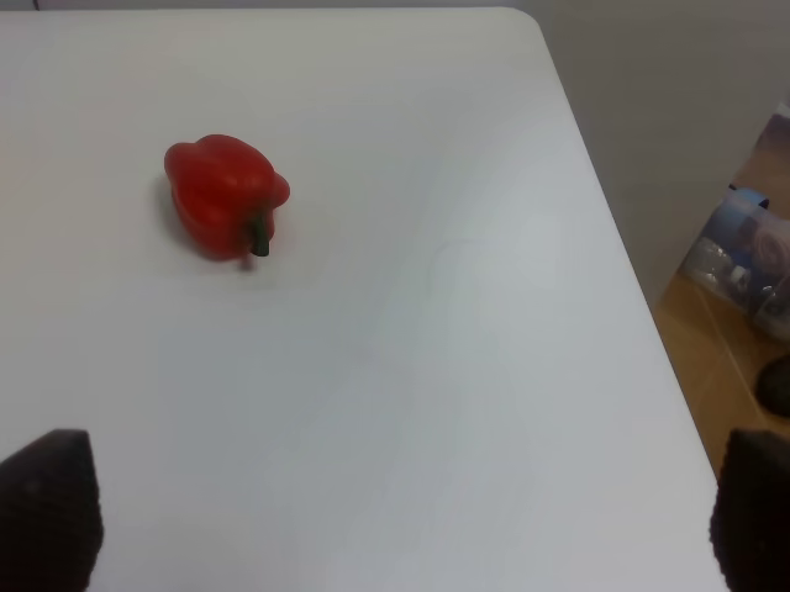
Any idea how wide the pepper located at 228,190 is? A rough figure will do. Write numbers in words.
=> six centimetres
